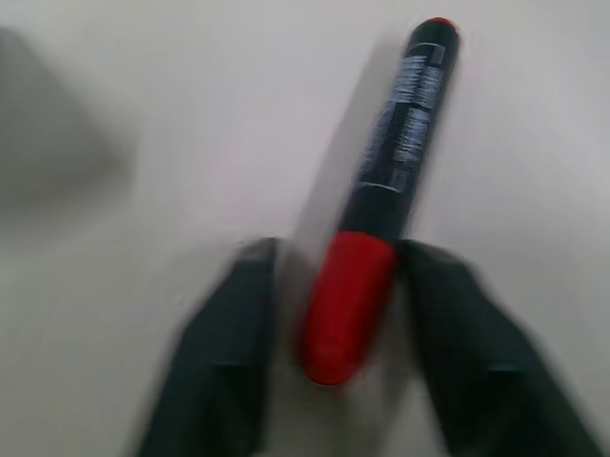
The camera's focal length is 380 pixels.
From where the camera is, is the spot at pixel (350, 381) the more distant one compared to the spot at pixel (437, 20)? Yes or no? No.
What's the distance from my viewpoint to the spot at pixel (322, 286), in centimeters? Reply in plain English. From the viewpoint of this photo, the spot at pixel (322, 286) is 8.5 centimeters away.
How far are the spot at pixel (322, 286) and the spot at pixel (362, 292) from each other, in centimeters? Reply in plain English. The spot at pixel (362, 292) lies at a distance from the spot at pixel (322, 286) of about 0.9 centimeters.
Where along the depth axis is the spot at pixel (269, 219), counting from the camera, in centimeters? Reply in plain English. The z-distance from the camera to the spot at pixel (269, 219) is 10.5 centimeters.
